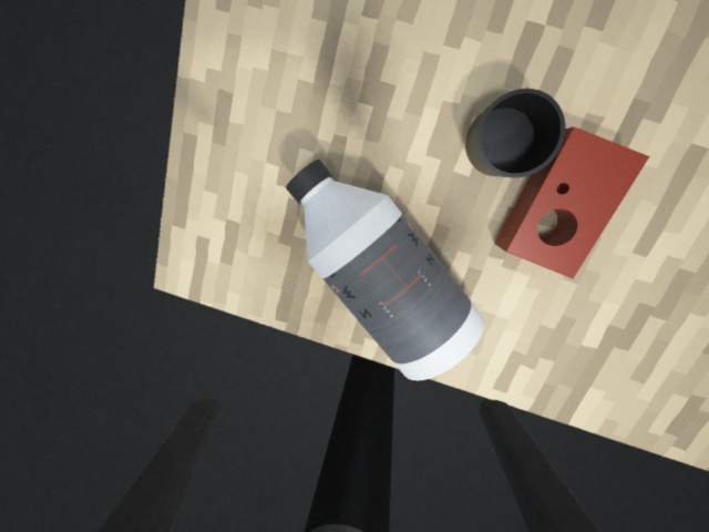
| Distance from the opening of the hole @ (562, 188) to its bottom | 1.3cm |
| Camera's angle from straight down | 17° |
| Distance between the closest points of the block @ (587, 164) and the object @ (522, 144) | 0.5cm |
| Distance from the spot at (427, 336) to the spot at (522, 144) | 14.7cm |
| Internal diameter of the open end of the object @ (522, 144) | 4.4cm |
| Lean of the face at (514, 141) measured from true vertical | 90° |
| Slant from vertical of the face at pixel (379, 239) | 60° |
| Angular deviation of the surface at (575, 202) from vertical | 90° |
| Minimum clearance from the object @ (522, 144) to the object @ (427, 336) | 5.7cm |
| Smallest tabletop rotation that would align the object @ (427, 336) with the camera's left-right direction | 50° |
